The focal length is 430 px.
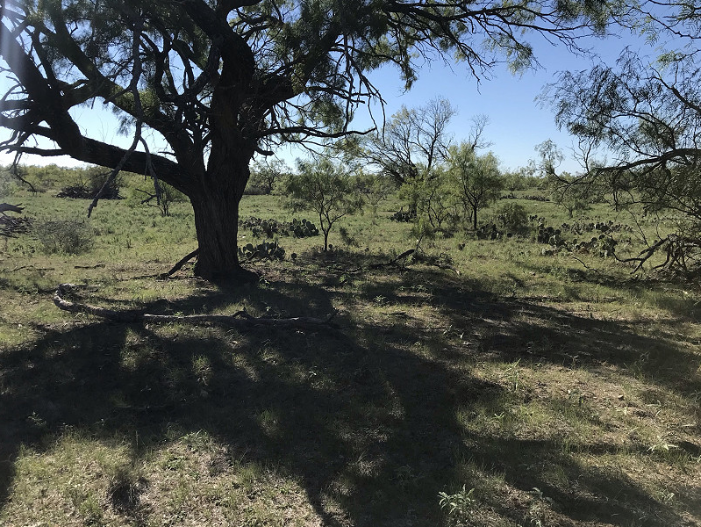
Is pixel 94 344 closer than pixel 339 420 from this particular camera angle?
No

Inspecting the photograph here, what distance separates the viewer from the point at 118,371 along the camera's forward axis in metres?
4.71

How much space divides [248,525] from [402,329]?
150 inches

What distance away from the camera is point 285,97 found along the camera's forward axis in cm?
850

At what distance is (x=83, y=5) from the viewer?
6445 mm

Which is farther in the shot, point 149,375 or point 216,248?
point 216,248

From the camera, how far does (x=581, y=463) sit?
3150mm

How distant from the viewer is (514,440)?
3478 mm

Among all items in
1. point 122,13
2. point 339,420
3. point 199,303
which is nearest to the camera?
point 339,420

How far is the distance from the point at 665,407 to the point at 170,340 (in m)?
5.52

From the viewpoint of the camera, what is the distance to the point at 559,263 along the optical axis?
11709 mm

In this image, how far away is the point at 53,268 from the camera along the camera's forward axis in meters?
10.4

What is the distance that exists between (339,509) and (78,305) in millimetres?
5968

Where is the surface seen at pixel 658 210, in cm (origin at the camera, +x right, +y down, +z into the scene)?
(514, -89, 710)

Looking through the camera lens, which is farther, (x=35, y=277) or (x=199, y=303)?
(x=35, y=277)

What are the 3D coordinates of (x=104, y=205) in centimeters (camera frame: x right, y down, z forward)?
(-1762, -413, 3050)

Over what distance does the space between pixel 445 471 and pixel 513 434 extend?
0.82 metres

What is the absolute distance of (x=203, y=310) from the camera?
6.90 metres

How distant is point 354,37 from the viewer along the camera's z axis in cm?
654

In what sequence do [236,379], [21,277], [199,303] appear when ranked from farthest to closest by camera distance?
[21,277] > [199,303] > [236,379]

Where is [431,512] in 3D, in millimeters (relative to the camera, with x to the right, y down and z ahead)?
(515, 1585, 2712)

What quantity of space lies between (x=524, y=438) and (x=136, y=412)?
3.45 m

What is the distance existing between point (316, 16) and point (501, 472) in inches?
268
